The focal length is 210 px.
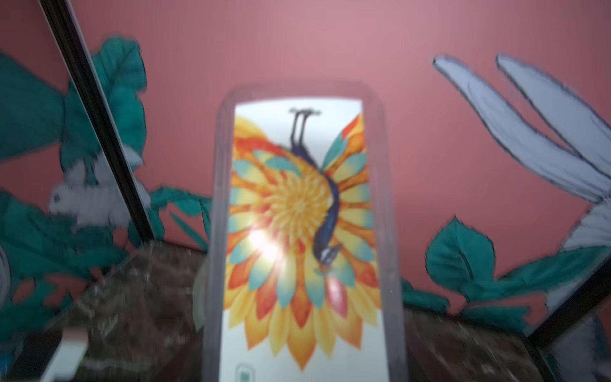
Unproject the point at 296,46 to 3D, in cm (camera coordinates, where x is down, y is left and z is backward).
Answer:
(-26.7, 1.1, -40.6)

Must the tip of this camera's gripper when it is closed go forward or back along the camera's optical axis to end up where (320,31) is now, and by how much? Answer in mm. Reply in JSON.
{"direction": "forward", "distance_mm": 293}

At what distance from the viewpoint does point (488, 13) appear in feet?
1.073

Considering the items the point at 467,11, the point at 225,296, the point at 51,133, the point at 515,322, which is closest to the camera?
the point at 225,296

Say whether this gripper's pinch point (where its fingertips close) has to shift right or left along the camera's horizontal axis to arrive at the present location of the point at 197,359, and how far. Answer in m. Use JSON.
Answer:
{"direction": "left", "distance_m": 0.039}

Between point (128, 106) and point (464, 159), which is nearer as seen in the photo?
point (464, 159)

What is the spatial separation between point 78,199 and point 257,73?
56.9 cm

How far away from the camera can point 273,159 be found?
0.075 metres

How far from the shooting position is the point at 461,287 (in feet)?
1.837

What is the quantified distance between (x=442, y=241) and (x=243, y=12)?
2.048 feet

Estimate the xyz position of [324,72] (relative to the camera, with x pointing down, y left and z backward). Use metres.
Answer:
(-0.226, -0.042, -0.415)

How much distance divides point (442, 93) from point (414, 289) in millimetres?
474

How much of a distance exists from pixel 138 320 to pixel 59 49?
0.611 m

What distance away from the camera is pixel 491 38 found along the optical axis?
13.34 inches

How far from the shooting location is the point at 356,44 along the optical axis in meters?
0.384

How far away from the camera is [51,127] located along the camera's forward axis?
1.638 ft

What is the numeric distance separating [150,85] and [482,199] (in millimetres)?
779

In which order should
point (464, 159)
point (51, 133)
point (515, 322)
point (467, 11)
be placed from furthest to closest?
point (515, 322) > point (51, 133) > point (464, 159) > point (467, 11)

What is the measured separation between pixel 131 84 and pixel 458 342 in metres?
0.982

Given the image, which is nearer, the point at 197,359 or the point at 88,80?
the point at 197,359

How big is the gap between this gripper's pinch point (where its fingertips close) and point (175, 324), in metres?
0.594

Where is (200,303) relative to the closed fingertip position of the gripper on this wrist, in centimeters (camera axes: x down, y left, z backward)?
(13.2, 18.7, -30.0)

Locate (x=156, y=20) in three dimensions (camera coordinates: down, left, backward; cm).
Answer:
(-33.8, 29.9, -43.7)

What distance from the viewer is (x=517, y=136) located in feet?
1.266

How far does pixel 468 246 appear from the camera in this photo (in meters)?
0.504

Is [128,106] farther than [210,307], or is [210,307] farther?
[128,106]

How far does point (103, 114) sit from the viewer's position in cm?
55.8
